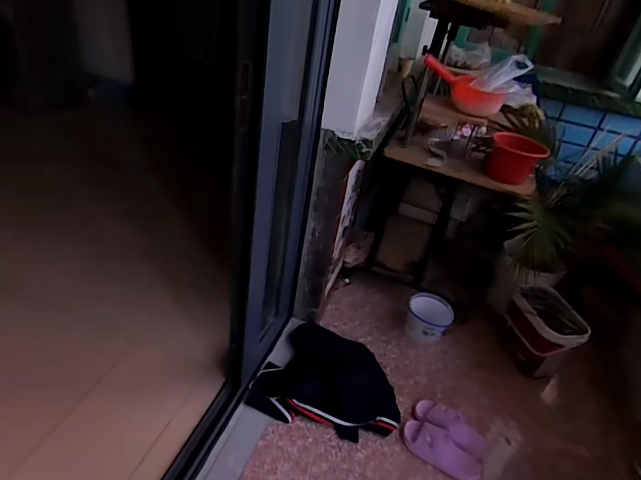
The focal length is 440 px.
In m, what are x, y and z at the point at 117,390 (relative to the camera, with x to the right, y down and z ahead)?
(-0.712, 0.528, 1.517)

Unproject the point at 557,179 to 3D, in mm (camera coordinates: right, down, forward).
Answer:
(1205, -309, 2264)

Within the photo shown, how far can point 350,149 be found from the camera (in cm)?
140.9

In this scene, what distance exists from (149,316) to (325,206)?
2.883ft

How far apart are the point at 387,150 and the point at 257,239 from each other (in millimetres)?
687

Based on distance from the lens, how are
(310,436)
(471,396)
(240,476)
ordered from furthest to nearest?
(471,396), (310,436), (240,476)

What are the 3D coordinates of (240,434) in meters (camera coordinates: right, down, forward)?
(-0.267, 0.643, 1.444)

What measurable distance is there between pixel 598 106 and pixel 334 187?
173.1 centimetres

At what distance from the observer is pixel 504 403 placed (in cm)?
176.9

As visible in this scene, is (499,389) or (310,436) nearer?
(310,436)

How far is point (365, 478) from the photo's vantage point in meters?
1.387

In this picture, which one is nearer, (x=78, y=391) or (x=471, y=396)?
(x=78, y=391)

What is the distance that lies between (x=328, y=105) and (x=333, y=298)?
99.4cm

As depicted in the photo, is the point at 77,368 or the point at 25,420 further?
the point at 77,368

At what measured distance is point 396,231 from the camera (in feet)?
6.503

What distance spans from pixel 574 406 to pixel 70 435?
1.752 meters

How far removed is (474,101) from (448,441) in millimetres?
1179

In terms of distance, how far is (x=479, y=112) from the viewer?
1578 millimetres

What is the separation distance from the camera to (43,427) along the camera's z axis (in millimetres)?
1379

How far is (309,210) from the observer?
1586mm

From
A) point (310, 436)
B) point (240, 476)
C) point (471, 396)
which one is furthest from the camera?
point (471, 396)

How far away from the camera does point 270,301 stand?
1673 millimetres

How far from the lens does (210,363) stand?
1.639 metres
